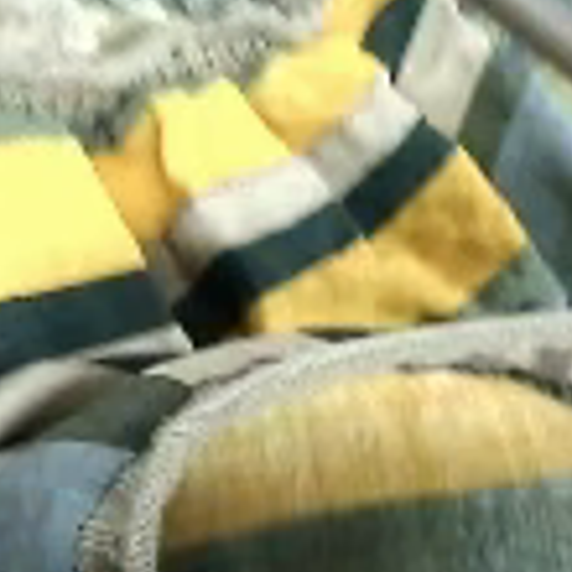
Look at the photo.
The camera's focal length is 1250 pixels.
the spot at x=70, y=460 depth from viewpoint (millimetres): 199
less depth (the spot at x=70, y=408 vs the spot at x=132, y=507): spot at x=132, y=507
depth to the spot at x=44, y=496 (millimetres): 195
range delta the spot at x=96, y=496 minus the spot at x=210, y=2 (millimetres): -135
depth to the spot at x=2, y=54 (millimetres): 275
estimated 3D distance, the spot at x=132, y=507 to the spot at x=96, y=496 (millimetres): 7
